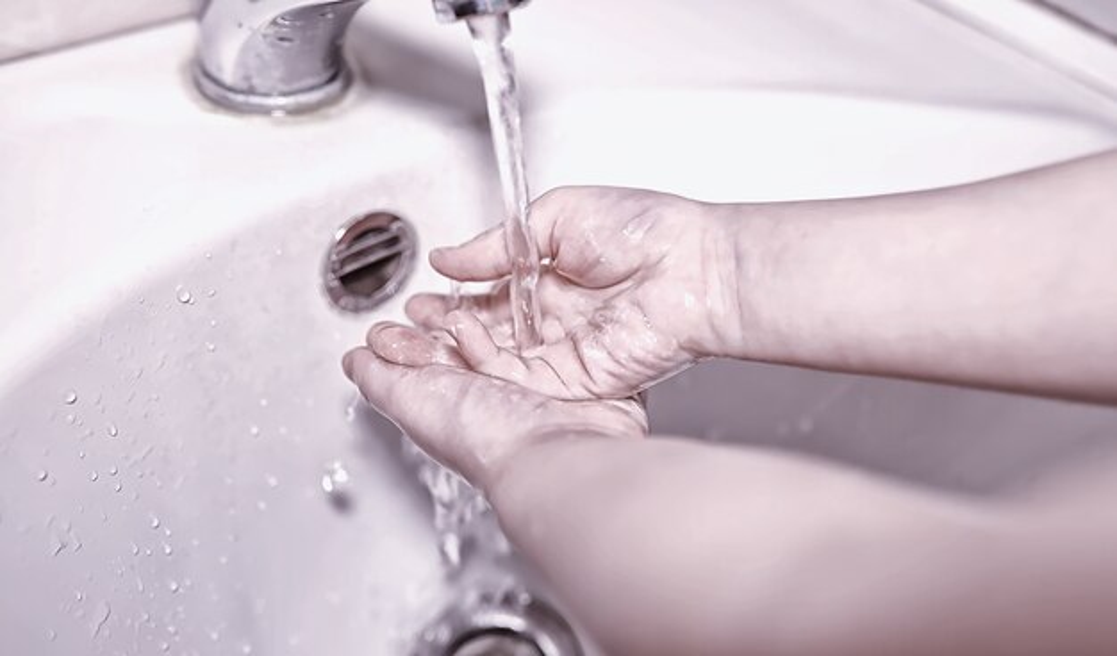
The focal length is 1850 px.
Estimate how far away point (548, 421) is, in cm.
49.1
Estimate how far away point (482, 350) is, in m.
0.532
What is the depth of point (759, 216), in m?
0.527
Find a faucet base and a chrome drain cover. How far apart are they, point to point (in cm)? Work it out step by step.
Faucet base: pixel (273, 100), depth ≈ 56.7 cm
Chrome drain cover: pixel (370, 261), depth ≈ 57.7 cm
Difference in the image plane ≈ 5.7 cm
Depth difference = 57.7 − 56.7 = 1.0 cm
Total distance = √(difference in the image plane² + depth difference²) = √(5.7² + 1.0²) = 5.8 cm
